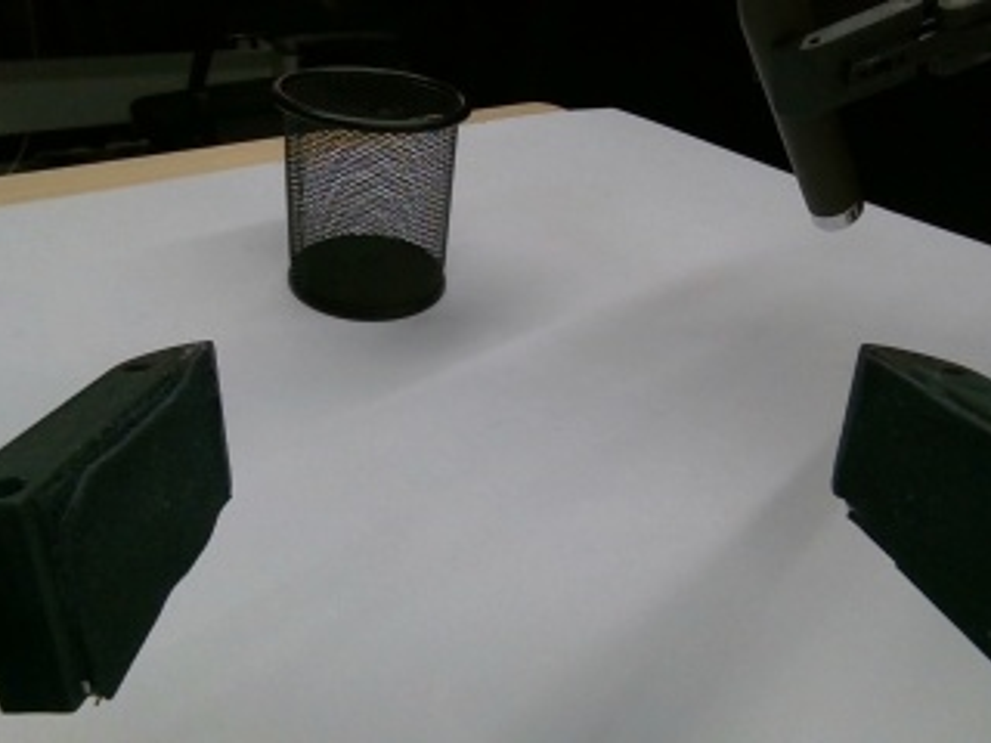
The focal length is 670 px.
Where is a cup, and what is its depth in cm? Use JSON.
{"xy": [382, 190], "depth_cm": 29.5}
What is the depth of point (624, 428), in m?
0.292
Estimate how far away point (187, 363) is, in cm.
8.3
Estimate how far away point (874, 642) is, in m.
0.221
